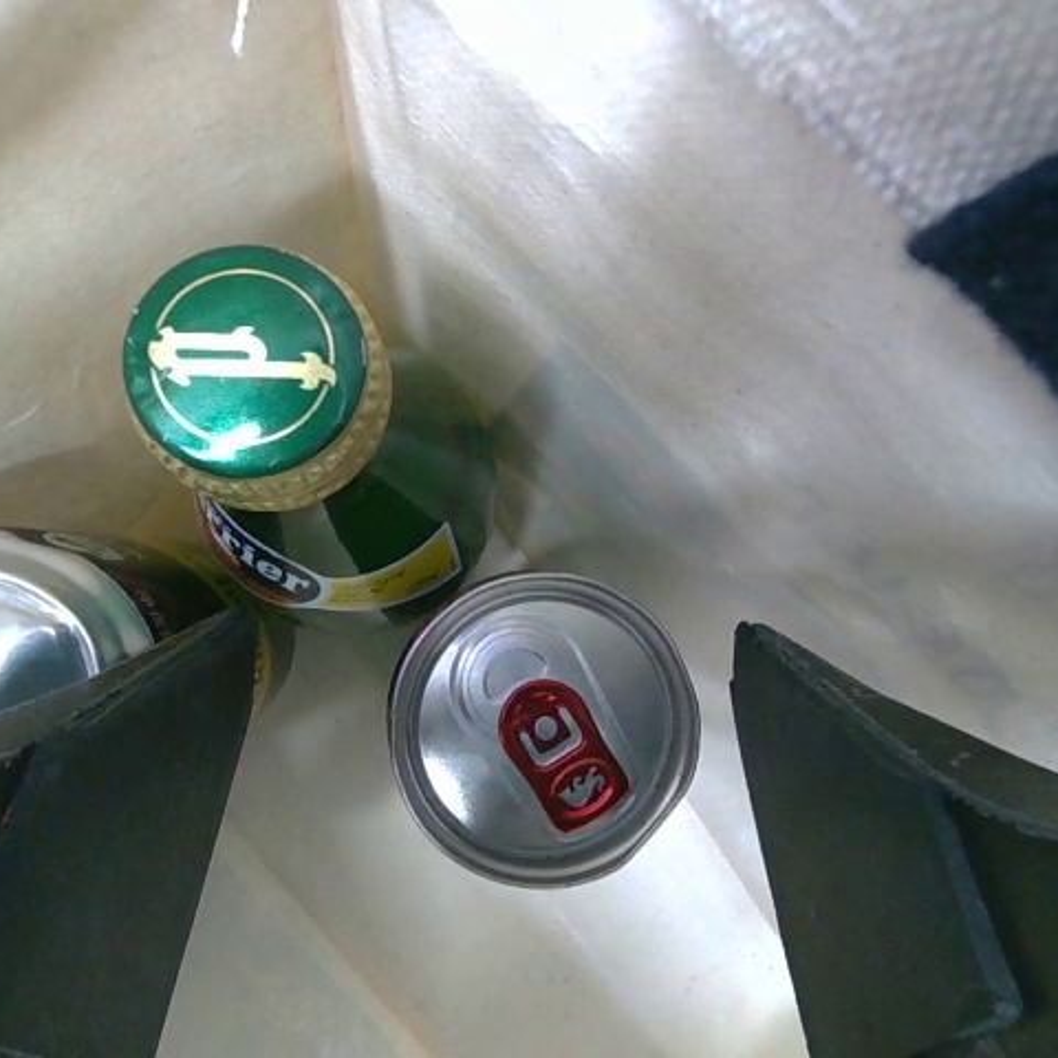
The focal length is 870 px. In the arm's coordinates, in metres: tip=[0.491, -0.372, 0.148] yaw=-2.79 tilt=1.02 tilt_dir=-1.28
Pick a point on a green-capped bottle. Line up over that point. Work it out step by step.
Green-capped bottle: at (336, 457)
Where the gripper would land: (491, 637)
Error right in the picture ≈ -0.020 m
Error up in the picture ≈ 0.017 m
Picture right, in the arm's axes = (cos(yaw), sin(yaw)) = (cos(-2.79), sin(-2.79)) = (-0.939, -0.344)
Picture up, in the arm's axes = (-sin(yaw), cos(yaw)) = (0.344, -0.939)
Move = error right · picture right + error up · picture up = -0.020 · (-0.939, -0.344) + 0.017 · (0.344, -0.939) = (0.025, -0.009) m
Goal = tip + move = (0.491, -0.372) + (0.025, -0.009) = (0.516, -0.381) m
Distance to move = √(0.025² + (-0.009)²) = 0.027 m
Already lined up (within 0.02 m)? 0.027 ≥ 0.02, so no
